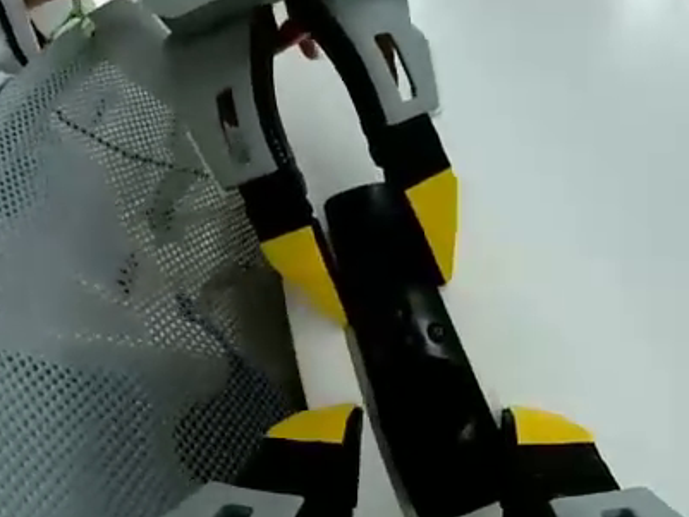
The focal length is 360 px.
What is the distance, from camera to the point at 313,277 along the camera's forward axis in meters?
0.143

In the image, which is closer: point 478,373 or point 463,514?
point 463,514

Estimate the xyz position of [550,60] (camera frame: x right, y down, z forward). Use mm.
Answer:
(163, -165, 231)

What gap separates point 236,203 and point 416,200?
0.492 feet

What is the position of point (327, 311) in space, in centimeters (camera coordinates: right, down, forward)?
(-0.8, 2.2, 15.0)

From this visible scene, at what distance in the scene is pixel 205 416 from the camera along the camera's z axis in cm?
17.4

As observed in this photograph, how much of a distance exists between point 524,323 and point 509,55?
233 millimetres

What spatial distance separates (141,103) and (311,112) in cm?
13.2

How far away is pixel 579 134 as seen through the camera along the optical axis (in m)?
0.182

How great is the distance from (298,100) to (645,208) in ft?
0.835

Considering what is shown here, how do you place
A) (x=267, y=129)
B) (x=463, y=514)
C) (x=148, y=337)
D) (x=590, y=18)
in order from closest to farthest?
(x=463, y=514) → (x=267, y=129) → (x=148, y=337) → (x=590, y=18)

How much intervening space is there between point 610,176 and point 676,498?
0.574ft

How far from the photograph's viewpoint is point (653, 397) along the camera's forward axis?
0.329 ft

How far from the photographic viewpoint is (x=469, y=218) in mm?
171

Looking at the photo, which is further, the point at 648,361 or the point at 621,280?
the point at 621,280

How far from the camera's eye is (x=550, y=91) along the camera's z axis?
8.23 inches

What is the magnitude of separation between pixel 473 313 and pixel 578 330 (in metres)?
0.047

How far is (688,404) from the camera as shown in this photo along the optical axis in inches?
3.60

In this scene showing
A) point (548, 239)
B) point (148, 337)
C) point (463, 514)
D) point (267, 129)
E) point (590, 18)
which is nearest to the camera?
point (463, 514)

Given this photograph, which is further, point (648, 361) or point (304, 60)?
point (304, 60)

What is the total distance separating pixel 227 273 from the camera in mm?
215

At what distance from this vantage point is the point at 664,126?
0.167 meters

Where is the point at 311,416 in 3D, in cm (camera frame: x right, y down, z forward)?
(-1.2, 4.8, 10.4)
